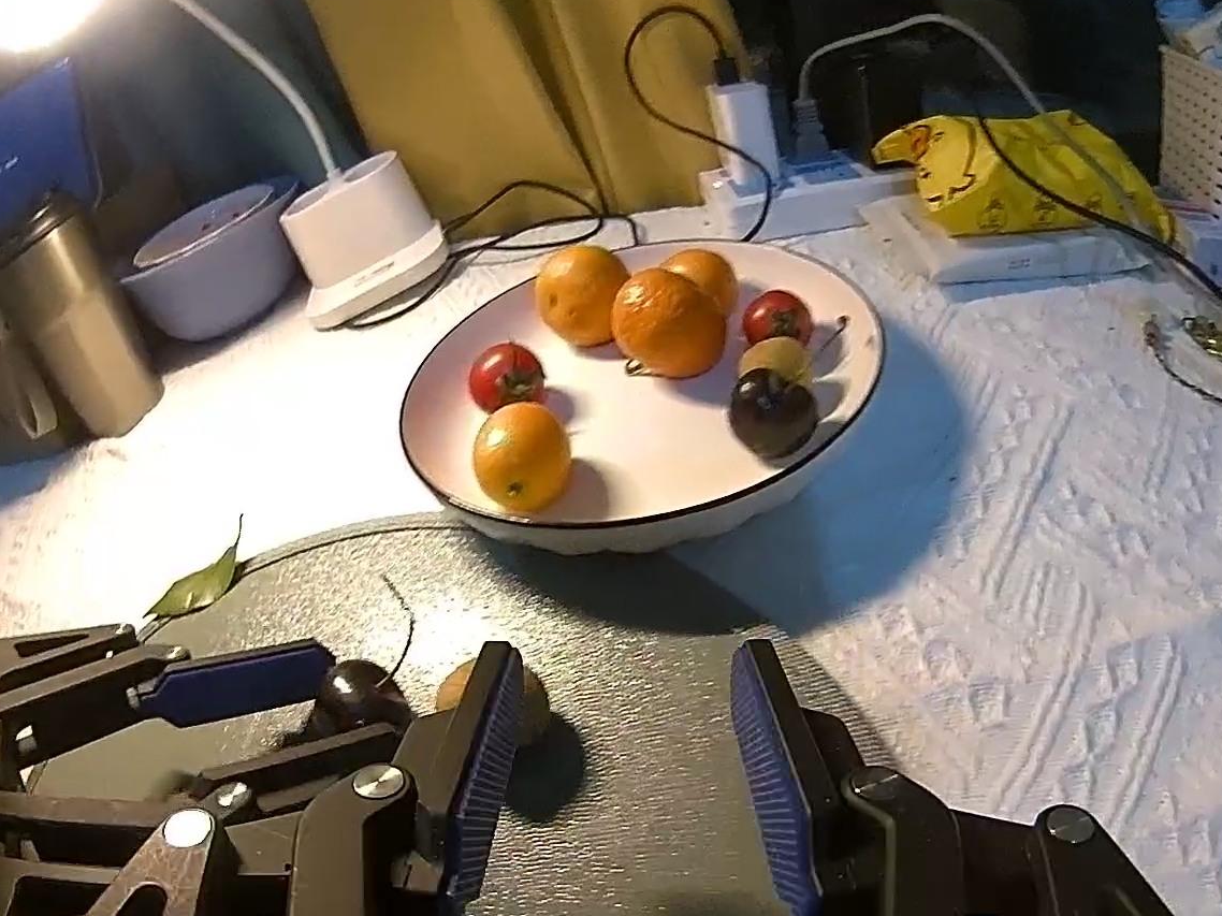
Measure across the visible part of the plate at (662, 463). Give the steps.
Physical size: about 16.5 cm
Edge pixels: (405, 452), (883, 354)
Size in pixels = sqrt((883 - 405)^2 + (452 - 354)^2) = 488 px
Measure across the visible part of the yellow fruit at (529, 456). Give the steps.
Physical size: about 3.1 cm
Edge pixels: (473, 456), (570, 456)
Size in pixels = 570 - 473 = 97 px
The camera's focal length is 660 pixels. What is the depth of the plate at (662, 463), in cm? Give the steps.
Distance = focal length * physical size / size in pixels = 660 * 16.5 / 488 = 22.3 cm
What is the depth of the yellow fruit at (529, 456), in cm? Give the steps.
Distance = focal length * physical size / size in pixels = 660 * 3.1 / 97 = 21.1 cm
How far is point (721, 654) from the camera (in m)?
0.168
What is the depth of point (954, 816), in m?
0.073
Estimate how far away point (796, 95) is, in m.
0.355
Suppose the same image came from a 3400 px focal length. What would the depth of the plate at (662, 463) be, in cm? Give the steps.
Distance = focal length * physical size / size in pixels = 3400 * 16.5 / 488 = 115.0 cm
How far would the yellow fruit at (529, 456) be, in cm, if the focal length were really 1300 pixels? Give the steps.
Distance = focal length * physical size / size in pixels = 1300 * 3.1 / 97 = 41.5 cm
